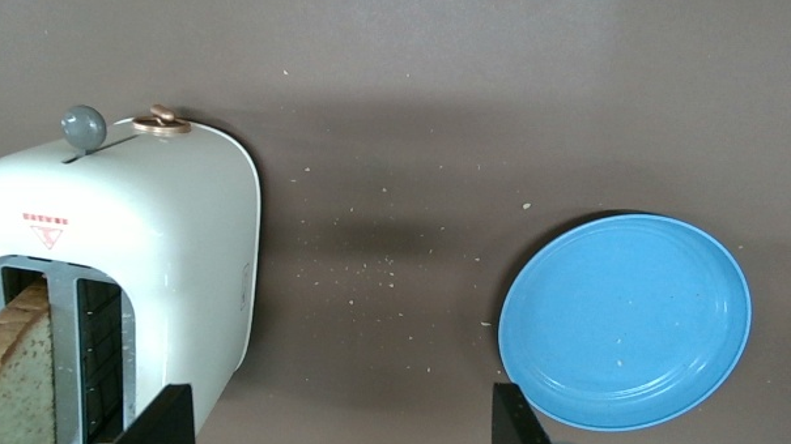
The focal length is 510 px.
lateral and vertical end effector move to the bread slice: left: 17.7 centimeters; down: 5.1 centimeters
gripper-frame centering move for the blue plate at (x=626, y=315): right: 22.0 centimeters; down: 5.5 centimeters
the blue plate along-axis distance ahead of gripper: 25.6 centimeters
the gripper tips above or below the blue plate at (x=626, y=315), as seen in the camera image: below
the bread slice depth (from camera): 25.3 centimeters
